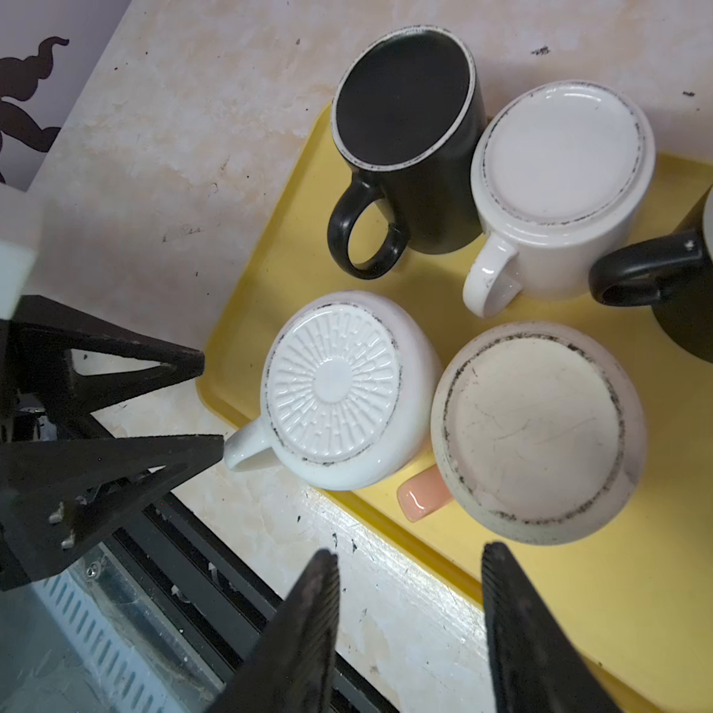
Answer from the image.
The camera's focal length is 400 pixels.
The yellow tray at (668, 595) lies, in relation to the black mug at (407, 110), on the right side of it in the image.
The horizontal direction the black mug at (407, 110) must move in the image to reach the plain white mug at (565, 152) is right.
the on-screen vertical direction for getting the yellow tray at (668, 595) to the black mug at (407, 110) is up
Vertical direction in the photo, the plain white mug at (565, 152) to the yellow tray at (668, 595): down.
